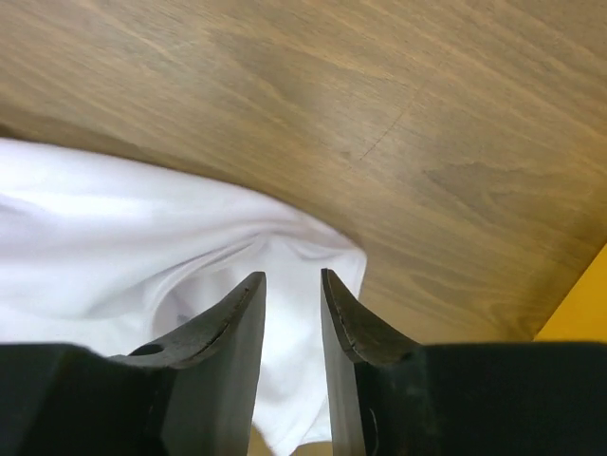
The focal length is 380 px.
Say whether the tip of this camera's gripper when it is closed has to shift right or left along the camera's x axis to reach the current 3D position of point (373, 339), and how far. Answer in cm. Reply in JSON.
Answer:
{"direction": "right", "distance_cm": 2.0}

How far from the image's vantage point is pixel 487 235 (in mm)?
222

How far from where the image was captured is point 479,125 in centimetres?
20.1

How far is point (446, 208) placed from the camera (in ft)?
0.71

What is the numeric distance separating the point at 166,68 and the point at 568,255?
254mm

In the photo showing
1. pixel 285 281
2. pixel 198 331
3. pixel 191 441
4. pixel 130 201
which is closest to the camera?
pixel 191 441

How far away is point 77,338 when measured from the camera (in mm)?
230

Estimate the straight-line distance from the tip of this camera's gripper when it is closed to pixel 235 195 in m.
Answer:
0.08

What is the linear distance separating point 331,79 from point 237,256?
110 mm

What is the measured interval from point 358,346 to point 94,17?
0.20 m

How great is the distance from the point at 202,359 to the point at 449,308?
206mm

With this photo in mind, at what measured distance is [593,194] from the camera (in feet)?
0.71

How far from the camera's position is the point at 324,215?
0.701 feet

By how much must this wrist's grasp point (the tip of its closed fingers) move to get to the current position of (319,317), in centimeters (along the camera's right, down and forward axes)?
(1.4, 3.5, 8.7)

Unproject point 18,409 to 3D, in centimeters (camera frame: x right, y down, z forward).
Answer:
(-2.4, 1.5, 3.1)

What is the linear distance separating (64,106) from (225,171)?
8.6 cm

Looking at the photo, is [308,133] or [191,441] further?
[308,133]

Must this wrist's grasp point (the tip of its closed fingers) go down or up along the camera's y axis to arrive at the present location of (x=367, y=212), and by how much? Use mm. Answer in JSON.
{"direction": "up", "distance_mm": 30}

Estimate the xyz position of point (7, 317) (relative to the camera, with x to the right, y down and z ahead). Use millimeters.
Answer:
(-180, 52, 223)

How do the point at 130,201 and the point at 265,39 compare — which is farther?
the point at 130,201

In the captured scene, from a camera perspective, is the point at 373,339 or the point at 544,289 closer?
the point at 373,339

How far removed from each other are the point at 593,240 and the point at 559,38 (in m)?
0.12

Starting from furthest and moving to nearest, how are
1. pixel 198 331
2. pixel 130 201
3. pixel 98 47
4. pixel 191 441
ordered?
pixel 130 201, pixel 98 47, pixel 198 331, pixel 191 441

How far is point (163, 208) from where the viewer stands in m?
0.21

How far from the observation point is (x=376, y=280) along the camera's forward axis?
229 millimetres

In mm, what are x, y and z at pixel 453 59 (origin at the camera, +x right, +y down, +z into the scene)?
(76, -87, 190)

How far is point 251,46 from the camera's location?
0.604ft
